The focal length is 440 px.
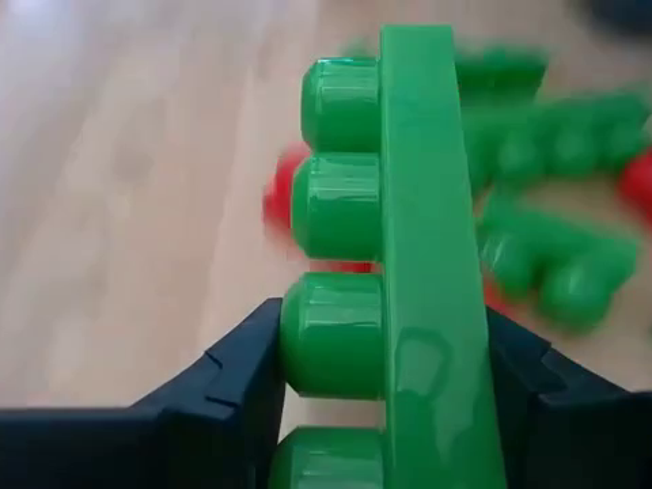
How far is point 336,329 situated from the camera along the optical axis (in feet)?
0.28

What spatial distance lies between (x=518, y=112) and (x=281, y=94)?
0.470 ft

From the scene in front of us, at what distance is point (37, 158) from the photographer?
0.25m

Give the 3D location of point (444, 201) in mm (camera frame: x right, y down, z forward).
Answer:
(24, -9, 90)

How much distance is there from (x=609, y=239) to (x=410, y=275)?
5.68 inches

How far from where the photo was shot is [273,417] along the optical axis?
87 millimetres

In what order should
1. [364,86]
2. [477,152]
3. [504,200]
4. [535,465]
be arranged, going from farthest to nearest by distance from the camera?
[477,152], [504,200], [364,86], [535,465]

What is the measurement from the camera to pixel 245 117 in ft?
0.90

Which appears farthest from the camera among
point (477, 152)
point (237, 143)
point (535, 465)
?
point (237, 143)

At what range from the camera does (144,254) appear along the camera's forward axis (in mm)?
211

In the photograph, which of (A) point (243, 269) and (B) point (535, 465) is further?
(A) point (243, 269)

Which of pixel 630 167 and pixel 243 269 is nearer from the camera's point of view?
pixel 243 269

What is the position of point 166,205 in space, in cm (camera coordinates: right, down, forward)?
(-8.4, -2.0, 23.0)

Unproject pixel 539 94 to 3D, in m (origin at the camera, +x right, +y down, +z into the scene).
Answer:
(0.140, -0.098, 0.292)

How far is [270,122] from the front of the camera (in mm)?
271

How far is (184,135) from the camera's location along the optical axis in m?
0.26

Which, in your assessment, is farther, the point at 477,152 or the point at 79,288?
the point at 477,152

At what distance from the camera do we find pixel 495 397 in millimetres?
76

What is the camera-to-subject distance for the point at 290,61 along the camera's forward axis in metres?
0.31

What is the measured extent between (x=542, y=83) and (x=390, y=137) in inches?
10.03

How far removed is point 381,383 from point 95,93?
0.29 metres

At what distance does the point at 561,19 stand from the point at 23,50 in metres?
0.41

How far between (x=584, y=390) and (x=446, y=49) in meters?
0.08
